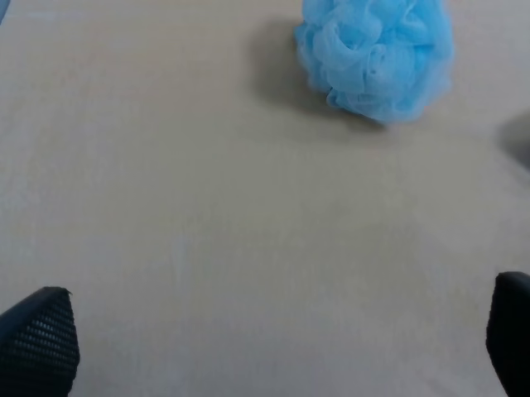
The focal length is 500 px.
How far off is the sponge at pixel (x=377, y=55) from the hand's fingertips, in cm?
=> 32.4 cm.
